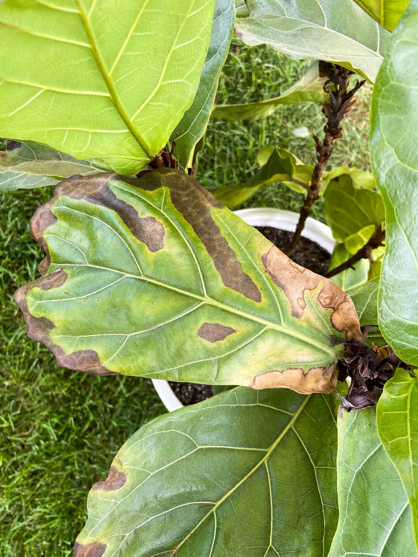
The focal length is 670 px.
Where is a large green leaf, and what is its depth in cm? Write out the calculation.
Pixel: (178, 288)
Edges: (36, 238), (359, 338)
Apparent size = √((359 − 36)² + (338 − 238)²) = 338 px
Real size ≈ 26.0 cm
Distance = focal length × real size ÷ apparent size = 670 × 26.0 ÷ 338 = 51.5 cm
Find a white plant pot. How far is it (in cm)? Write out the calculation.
Pixel: (272, 221)
Edges: (160, 397), (297, 213)
Apparent size = √((297 − 160)² + (397 − 213)²) = 229 px
Real size ≈ 30.8 cm
Distance = focal length × real size ÷ apparent size = 670 × 30.8 ÷ 229 = 90.1 cm
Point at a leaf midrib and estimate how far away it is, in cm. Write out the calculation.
Pixel: (213, 303)
Edges: (53, 261), (336, 357)
Apparent size = √((336 − 53)² + (357 − 261)²) = 299 px
Real size ≈ 23.4 cm
Distance = focal length × real size ÷ apparent size = 670 × 23.4 ÷ 299 = 52.4 cm
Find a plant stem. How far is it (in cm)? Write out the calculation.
Pixel: (330, 135)
Edges: (289, 253), (345, 68)
Apparent size = √((345 − 289)² + (253 − 68)²) = 193 px
Real size ≈ 19.1 cm
Distance = focal length × real size ÷ apparent size = 670 × 19.1 ÷ 193 = 66.3 cm
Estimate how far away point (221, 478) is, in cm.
54.8
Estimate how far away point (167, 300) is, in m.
0.51
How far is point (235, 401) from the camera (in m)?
0.57
